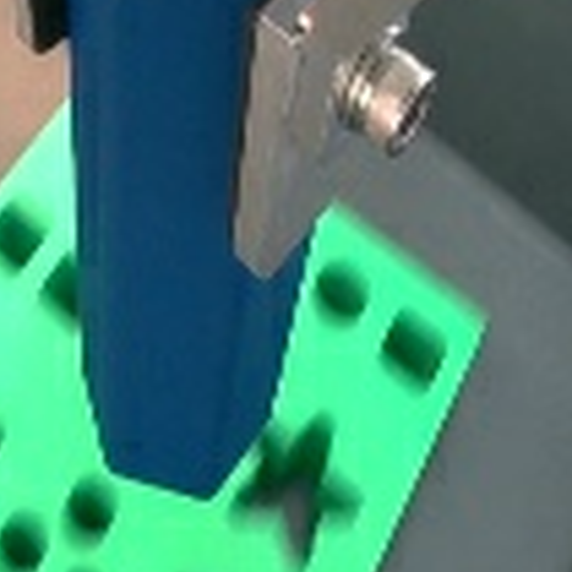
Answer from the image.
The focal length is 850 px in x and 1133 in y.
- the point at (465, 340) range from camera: 43.1 cm.
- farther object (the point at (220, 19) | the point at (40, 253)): The point at (40, 253).
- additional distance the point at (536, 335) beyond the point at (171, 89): 36.8 cm.
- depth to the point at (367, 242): 44.4 cm.
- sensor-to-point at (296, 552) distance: 41.8 cm.
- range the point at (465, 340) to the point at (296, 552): 11.2 cm.
